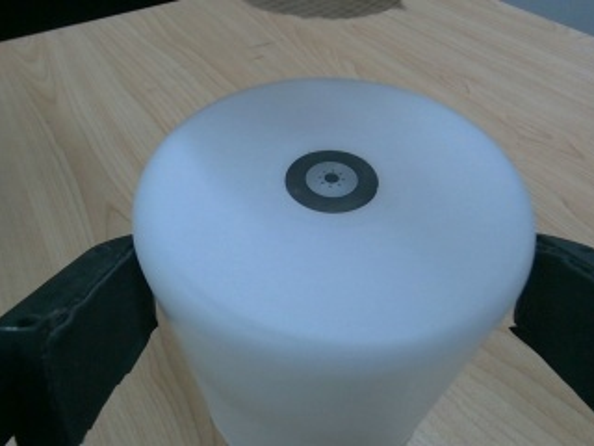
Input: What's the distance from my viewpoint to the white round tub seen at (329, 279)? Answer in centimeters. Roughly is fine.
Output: 6 centimeters
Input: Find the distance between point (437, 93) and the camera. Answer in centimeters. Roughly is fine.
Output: 33 centimeters
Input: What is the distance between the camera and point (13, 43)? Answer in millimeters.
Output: 388 millimeters
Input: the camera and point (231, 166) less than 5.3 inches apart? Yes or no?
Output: yes
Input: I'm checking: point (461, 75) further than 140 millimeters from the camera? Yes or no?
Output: yes
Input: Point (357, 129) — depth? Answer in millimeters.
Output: 80 millimeters
